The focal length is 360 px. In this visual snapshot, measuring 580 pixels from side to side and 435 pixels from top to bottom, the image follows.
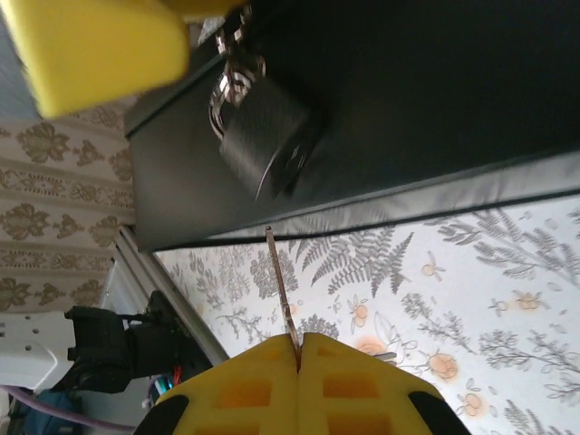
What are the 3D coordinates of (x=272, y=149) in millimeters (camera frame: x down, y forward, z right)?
(-21, 109, -6)

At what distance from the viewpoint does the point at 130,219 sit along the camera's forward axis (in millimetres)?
708

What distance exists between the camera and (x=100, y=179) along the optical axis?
0.643 metres

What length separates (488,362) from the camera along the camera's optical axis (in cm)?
22.2

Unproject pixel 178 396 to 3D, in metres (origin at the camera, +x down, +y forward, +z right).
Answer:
(0.032, 0.063, -0.021)

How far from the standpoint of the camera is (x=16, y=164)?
55.7cm

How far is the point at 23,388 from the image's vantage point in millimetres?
362

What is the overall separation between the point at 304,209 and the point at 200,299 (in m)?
0.379

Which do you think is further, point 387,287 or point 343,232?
point 343,232

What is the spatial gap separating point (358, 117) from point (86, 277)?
2.447ft

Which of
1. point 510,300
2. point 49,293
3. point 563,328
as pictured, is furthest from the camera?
point 49,293

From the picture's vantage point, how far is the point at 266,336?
1.205ft

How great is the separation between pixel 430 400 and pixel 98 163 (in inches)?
27.26

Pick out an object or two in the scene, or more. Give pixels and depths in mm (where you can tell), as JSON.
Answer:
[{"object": "padlock", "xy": [262, 144], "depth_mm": 111}, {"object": "key", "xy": [283, 290]}]

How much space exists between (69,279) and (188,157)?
2.172 feet

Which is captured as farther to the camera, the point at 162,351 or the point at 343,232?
the point at 162,351

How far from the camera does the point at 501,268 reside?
0.736ft

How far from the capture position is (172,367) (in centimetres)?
45.9
